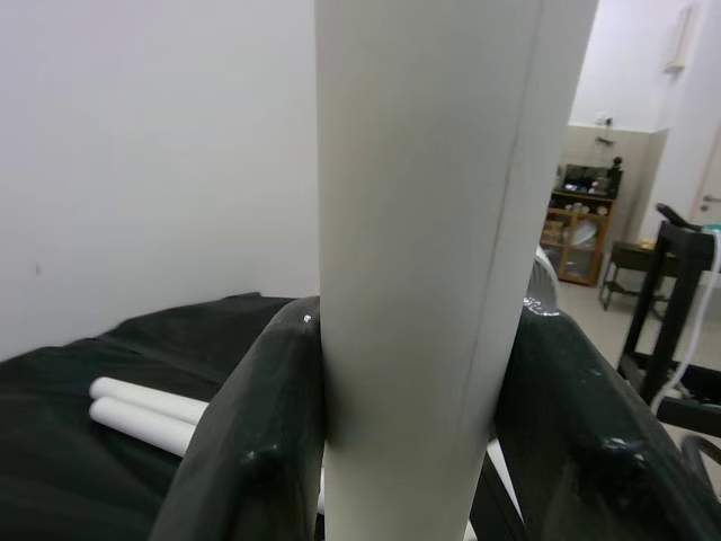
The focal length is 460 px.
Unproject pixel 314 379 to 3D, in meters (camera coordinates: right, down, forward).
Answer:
(-0.008, 0.017, 0.071)

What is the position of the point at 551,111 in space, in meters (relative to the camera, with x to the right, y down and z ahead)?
(0.024, -0.021, 0.058)

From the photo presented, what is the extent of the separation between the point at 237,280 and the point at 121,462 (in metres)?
0.439

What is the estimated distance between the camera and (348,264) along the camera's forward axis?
0.064m

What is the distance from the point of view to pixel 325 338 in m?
0.073

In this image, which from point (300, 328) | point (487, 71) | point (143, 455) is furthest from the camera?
point (143, 455)

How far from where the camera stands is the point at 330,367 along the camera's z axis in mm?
74

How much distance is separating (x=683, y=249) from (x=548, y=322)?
101.9cm

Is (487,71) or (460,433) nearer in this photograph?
(487,71)

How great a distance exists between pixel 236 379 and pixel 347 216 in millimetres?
29

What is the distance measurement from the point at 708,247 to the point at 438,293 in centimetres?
104.5

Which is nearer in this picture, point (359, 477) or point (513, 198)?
point (513, 198)

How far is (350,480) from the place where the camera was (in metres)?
0.084

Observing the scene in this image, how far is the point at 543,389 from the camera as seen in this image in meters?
0.064

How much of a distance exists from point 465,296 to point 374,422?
1.07 inches

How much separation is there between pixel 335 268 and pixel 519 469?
0.144 feet

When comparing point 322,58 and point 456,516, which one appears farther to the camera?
point 456,516

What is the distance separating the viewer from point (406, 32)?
0.053 metres

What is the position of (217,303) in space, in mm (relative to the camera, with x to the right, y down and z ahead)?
(-247, 58, 761)

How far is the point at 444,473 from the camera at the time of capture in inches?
3.10

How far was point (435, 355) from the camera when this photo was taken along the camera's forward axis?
0.213 ft

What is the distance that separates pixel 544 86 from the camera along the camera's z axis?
56 millimetres

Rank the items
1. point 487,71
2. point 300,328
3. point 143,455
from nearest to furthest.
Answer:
point 487,71
point 300,328
point 143,455
